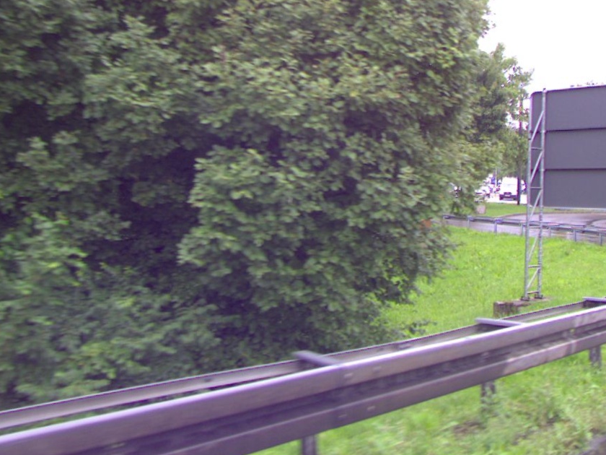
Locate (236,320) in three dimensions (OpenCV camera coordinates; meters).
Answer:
(-0.77, 1.02, 8.21)

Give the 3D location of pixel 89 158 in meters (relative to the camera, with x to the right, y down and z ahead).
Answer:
(-2.45, -0.76, 8.03)

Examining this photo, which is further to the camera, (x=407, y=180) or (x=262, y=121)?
(x=407, y=180)

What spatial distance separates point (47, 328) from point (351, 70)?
149 inches

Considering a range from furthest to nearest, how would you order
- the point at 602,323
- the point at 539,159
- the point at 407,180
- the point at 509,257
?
the point at 509,257, the point at 539,159, the point at 407,180, the point at 602,323

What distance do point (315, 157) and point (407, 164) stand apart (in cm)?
114

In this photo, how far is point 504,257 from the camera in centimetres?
2616

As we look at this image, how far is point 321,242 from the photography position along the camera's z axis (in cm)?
735

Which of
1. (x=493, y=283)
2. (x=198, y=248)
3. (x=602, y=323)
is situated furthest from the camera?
(x=493, y=283)

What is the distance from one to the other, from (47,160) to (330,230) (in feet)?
9.62

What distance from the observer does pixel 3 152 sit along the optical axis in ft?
25.0

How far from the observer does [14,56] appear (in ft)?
26.4

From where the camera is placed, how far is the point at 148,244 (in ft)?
28.5

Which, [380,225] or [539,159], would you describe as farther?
[539,159]

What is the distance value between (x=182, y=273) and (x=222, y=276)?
1741 mm

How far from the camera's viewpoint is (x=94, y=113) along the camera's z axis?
289 inches

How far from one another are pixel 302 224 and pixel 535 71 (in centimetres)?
5700

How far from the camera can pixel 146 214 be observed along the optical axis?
8.92 m

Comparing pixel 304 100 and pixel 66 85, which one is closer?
pixel 304 100

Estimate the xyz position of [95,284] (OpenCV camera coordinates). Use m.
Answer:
(-2.22, 0.59, 7.51)

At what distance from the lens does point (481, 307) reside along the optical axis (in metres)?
17.4

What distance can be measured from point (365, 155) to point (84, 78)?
2.91m

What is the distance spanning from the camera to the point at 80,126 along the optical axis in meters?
8.00
